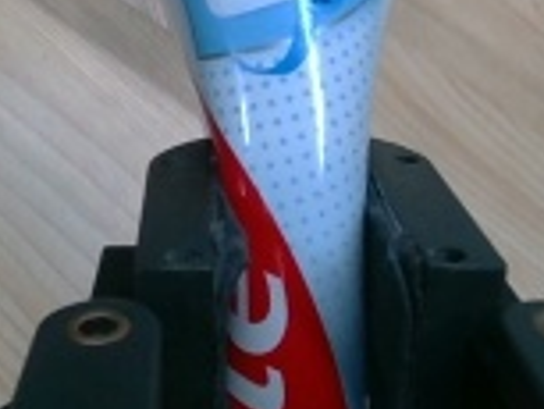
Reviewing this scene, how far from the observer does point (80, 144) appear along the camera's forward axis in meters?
0.26

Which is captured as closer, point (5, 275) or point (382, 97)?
point (5, 275)

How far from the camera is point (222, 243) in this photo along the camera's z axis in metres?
0.08

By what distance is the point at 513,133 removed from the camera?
0.27 meters

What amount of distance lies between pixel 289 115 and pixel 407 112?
0.634ft

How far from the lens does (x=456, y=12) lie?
28.9cm

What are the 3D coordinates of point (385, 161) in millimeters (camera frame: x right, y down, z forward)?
(14, -5, 97)

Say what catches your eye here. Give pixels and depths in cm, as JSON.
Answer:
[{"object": "toothpaste tube", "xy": [272, 33], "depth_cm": 8.4}]

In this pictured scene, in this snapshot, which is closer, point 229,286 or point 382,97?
point 229,286

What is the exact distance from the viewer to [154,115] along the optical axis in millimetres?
268

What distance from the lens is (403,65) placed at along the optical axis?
0.28 m

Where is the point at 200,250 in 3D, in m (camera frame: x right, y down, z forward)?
(-0.007, 0.005, 0.077)

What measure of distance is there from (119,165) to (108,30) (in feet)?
0.19

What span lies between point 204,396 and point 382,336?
0.065ft

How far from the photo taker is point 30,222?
9.86 inches

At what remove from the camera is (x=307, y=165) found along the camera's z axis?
0.279 feet

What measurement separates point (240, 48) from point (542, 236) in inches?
7.62
